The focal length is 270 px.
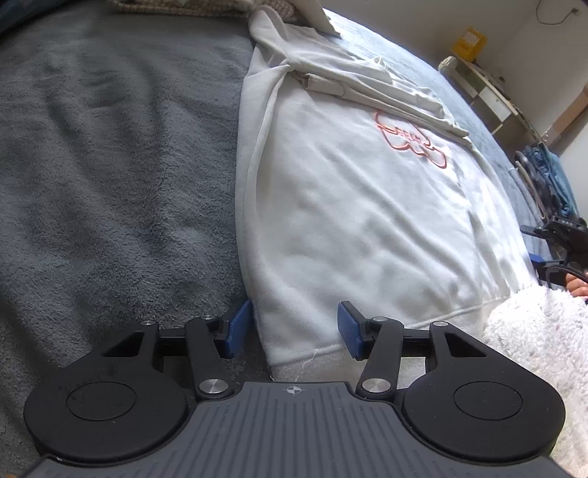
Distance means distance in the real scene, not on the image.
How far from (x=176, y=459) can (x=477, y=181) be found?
0.506 metres

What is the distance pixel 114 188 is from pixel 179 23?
32.6cm

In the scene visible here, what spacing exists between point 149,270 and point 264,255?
0.220 ft

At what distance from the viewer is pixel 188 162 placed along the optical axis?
0.577 feet

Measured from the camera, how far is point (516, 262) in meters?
0.322

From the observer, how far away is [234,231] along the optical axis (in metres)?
0.168

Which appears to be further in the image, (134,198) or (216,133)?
(216,133)

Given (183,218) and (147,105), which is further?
(147,105)

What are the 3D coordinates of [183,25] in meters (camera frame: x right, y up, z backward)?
(-0.162, 0.313, -0.284)

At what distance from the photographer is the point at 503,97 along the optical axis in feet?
3.674

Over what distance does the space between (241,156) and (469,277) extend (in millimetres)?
229

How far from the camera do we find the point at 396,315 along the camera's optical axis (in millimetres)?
178

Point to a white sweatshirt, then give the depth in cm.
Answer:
[349,221], 20.3 cm

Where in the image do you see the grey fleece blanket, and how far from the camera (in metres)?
[110, 177], 0.147 metres

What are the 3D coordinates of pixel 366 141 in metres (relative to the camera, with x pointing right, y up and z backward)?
(0.075, 0.106, -0.271)

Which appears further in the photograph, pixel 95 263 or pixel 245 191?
pixel 245 191

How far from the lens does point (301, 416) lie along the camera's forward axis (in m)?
0.051

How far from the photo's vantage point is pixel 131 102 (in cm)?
18.1

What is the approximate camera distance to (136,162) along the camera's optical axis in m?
0.159

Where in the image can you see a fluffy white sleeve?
(540, 331)
